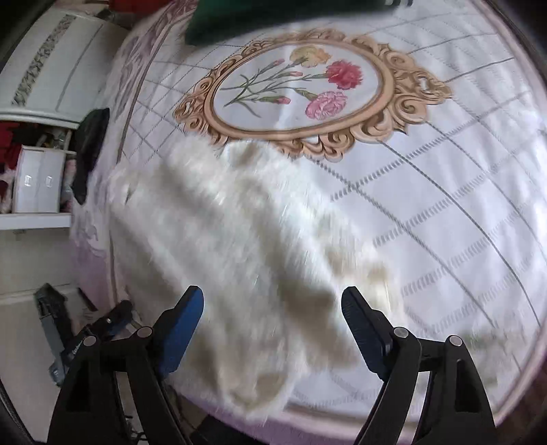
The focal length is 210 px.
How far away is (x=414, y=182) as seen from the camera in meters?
0.192

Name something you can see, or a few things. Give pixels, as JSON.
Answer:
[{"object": "bed", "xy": [444, 205]}, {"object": "gilt-framed carnation medallion", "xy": [301, 89]}]
